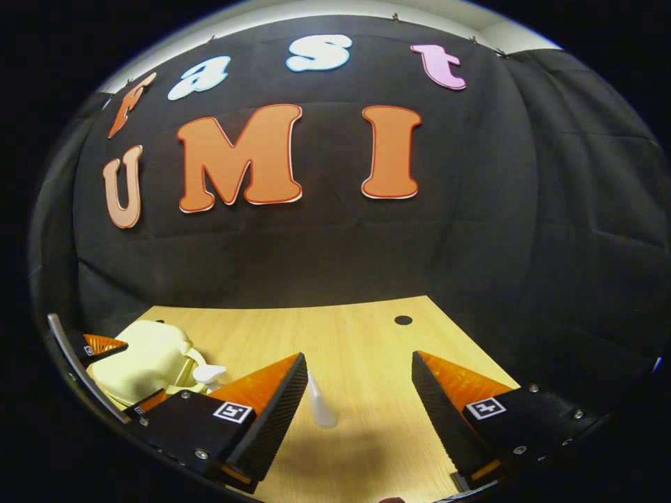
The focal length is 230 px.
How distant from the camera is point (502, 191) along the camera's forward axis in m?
0.54

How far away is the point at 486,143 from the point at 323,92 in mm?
529

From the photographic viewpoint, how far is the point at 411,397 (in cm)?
32.1

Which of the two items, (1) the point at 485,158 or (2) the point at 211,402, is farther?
(1) the point at 485,158

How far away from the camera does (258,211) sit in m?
0.56

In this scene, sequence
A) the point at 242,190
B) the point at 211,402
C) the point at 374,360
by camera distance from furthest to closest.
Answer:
1. the point at 242,190
2. the point at 374,360
3. the point at 211,402

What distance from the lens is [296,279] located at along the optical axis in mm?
664

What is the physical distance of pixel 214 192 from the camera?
524 mm

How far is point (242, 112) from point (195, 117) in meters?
0.15

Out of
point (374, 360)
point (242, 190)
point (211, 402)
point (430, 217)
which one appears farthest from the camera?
point (430, 217)

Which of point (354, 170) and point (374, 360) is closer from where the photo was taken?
point (374, 360)

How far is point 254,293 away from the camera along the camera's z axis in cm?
67.1

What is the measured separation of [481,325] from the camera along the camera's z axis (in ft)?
2.19

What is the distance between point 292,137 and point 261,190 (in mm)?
174

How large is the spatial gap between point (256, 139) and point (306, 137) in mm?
128

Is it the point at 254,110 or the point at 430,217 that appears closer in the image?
the point at 254,110

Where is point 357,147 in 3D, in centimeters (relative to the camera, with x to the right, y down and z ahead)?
(5.3, -30.9, 52.6)

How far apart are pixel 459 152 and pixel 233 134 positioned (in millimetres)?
647

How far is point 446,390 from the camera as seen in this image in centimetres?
8.2

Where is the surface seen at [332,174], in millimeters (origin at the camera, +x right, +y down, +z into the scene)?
(-10, -225, 547)

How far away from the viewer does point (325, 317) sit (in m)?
0.65

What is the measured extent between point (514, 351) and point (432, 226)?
2.041 feet

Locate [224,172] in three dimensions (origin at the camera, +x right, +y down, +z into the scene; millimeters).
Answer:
(-292, -233, 506)
